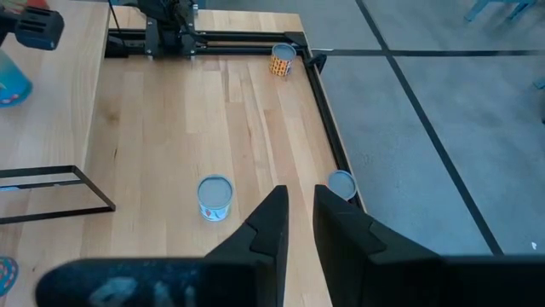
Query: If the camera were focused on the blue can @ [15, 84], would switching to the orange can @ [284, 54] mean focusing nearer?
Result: No.
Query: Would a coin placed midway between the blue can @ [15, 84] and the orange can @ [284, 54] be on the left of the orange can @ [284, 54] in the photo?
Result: Yes.
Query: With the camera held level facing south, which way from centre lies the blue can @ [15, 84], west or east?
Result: East.
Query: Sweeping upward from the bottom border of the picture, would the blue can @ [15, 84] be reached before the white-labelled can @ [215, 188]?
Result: No.
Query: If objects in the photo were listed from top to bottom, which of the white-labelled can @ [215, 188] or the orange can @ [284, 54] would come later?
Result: The white-labelled can.
